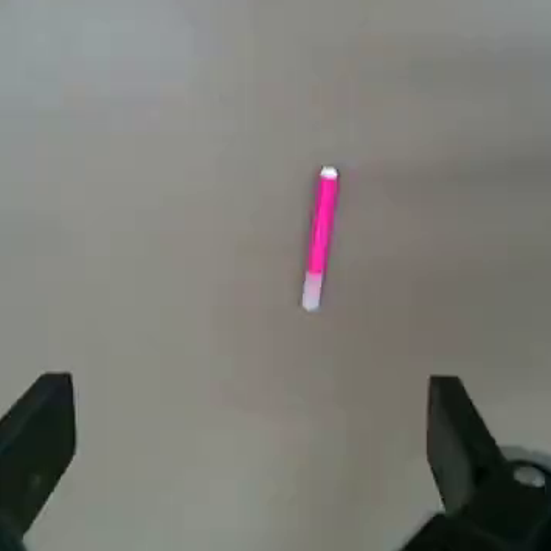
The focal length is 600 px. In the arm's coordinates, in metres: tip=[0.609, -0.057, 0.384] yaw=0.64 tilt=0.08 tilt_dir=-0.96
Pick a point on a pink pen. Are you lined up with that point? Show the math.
Pink pen: pixel (318, 238)
Spot straight below the gripper: (285, 159)
Error right in the picture ≈ 0.029 m
Error up in the picture ≈ -0.069 m
Picture right, in the arm's axes = (cos(yaw), sin(yaw)) = (cos(0.64), sin(0.64)) = (0.802, 0.597)
Picture up, in the arm's axes = (-sin(yaw), cos(yaw)) = (-0.597, 0.802)
Move = error right · picture right + error up · picture up = 0.029 · (0.802, 0.597) + (-0.069) · (-0.597, 0.802) = (0.064, -0.038) m
Target = tip + move = (0.609, -0.057) + (0.064, -0.038) = (0.673, -0.095) m
Distance to move = √(0.064² + (-0.038)²) = 0.074 m
Lined up (within 0.02 m)? 0.074 ≥ 0.02, so no
